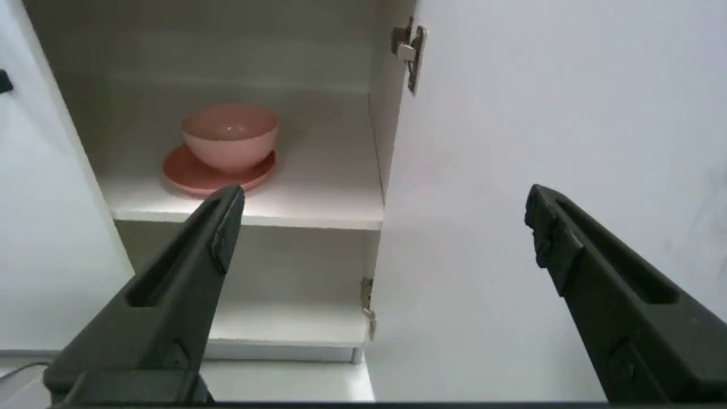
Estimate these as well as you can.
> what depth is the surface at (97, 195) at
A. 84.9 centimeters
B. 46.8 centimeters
B
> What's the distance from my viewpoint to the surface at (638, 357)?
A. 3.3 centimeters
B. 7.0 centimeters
B
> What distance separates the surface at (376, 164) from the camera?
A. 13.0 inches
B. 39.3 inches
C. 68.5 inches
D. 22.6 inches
D
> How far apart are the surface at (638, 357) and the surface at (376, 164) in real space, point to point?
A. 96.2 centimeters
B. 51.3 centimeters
B
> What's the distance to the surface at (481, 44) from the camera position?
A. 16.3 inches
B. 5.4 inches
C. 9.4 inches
C
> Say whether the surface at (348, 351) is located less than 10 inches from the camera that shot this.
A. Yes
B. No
B
